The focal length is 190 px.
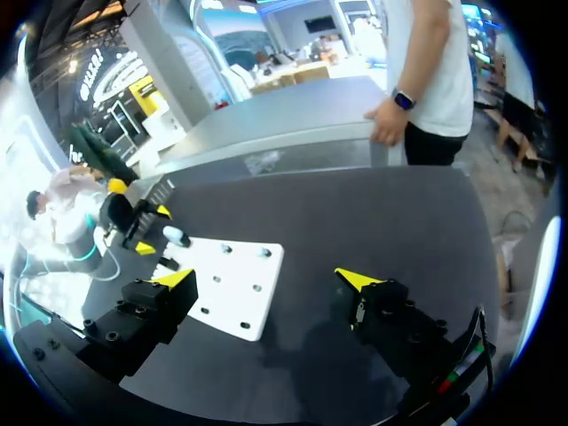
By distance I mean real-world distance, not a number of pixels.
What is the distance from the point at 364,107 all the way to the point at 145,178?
0.863 m

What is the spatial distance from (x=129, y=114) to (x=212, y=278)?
626.8cm

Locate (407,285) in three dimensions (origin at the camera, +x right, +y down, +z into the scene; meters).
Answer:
(0.178, 0.103, 0.186)

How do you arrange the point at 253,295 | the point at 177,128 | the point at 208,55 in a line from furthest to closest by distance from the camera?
the point at 177,128, the point at 208,55, the point at 253,295

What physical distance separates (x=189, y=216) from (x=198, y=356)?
34.6 cm

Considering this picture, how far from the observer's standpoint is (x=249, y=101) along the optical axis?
3.541 feet

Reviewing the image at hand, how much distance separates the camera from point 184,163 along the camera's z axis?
2.790 feet

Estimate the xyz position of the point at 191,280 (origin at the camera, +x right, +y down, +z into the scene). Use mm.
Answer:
(-45, 41, 91)

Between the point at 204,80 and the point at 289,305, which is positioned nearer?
the point at 289,305

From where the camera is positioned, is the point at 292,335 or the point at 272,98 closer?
the point at 292,335

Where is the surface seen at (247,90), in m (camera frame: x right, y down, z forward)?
(-0.451, -2.004, 2.766)

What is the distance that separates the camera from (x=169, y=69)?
6.181 feet

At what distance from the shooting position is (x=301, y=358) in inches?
7.05

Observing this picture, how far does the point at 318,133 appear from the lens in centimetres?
52.1

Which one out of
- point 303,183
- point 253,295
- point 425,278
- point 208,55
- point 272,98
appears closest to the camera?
point 425,278

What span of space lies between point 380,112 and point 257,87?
2.930 meters

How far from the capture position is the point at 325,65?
2.241 meters

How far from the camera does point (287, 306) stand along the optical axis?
0.237 m

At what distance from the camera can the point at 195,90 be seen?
240.0cm

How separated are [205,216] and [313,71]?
2.926 meters

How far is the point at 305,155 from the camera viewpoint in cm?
145.8

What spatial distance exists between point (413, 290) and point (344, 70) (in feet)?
13.624

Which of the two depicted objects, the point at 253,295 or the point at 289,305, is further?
the point at 253,295
